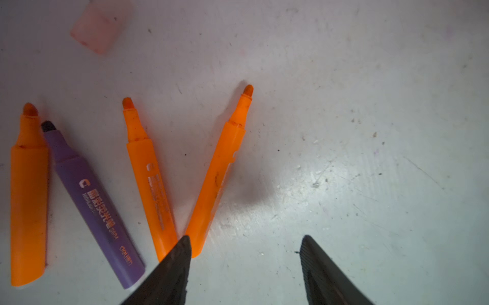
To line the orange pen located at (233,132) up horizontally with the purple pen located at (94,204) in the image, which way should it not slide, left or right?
right

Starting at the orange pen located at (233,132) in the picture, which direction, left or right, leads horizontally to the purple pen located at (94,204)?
left

